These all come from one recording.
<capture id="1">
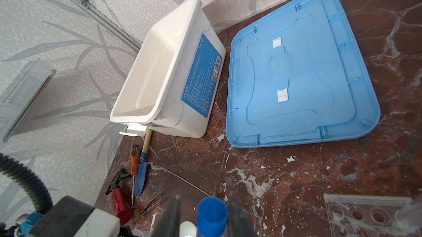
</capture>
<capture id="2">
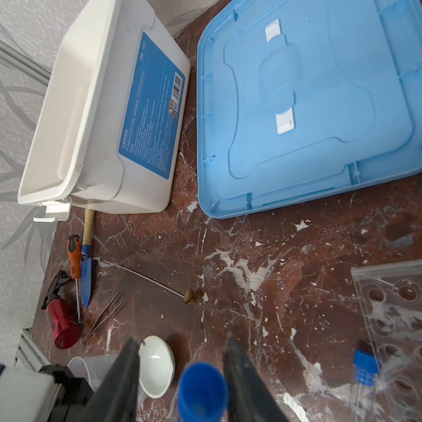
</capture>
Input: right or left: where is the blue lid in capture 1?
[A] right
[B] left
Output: A
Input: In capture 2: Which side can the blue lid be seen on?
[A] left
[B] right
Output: B
